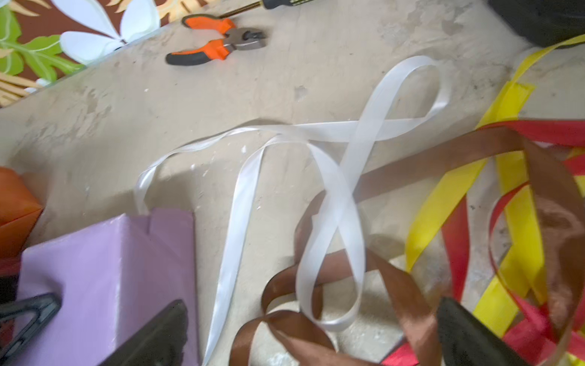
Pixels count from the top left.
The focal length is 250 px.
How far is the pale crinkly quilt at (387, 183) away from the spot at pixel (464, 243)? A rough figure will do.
can't see any pale crinkly quilt
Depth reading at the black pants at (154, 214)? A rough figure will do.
not found
